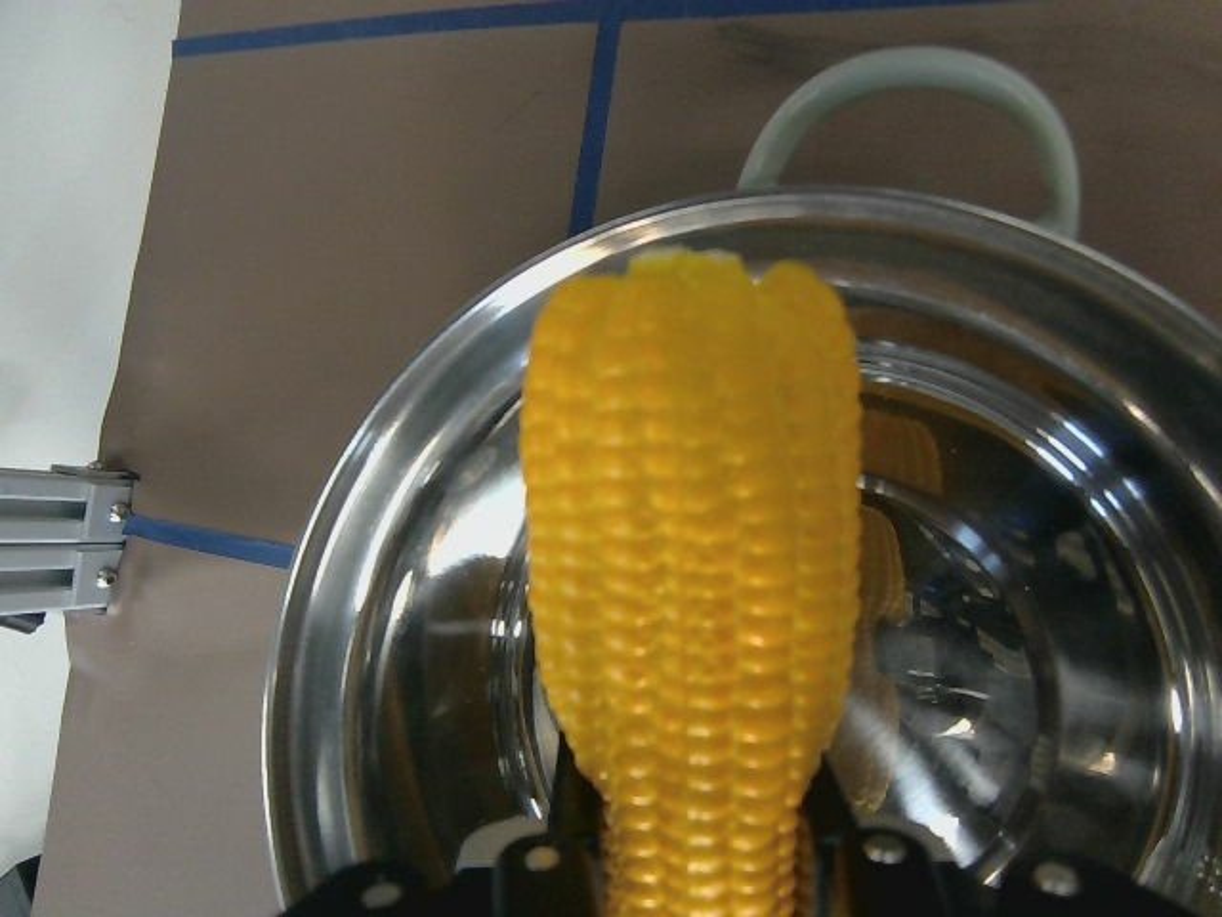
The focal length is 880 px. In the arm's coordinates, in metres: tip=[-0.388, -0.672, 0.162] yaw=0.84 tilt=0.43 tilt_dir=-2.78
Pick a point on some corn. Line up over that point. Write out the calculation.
Corn: at (694, 415)
Where the gripper would land: (684, 778)
Offset right in the picture: about 0.017 m
Offset up in the picture: about 0.060 m
Picture right, in the arm's axes = (cos(yaw), sin(yaw)) = (cos(0.84), sin(0.84)) = (0.667, 0.745)
Picture up, in the arm's axes = (-sin(yaw), cos(yaw)) = (-0.745, 0.667)
Move = offset right * picture right + offset up * picture up = 0.017 * (0.667, 0.745) + 0.060 * (-0.745, 0.667) = (-0.033, 0.053) m
Goal = tip + move = (-0.388, -0.672) + (-0.033, 0.053) = (-0.421, -0.619) m
Distance to move = sqrt((-0.033)^2 + 0.053^2) = 0.062 m
Lined up before moving (within 0.02 m)? 0.062 >= 0.02, so no
